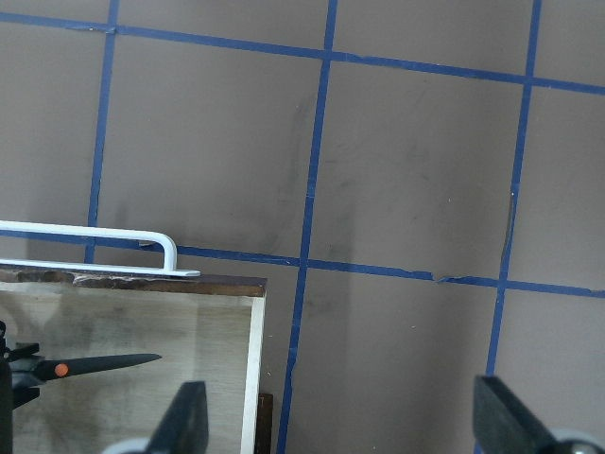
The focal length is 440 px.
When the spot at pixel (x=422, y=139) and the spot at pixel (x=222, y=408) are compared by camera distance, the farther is the spot at pixel (x=422, y=139).
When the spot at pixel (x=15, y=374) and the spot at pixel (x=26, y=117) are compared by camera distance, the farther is the spot at pixel (x=26, y=117).
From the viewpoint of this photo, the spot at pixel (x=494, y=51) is 507 mm away.
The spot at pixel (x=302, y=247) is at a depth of 508 mm.
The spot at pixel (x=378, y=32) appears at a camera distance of 500 mm.
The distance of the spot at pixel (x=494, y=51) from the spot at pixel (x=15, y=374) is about 573 mm.
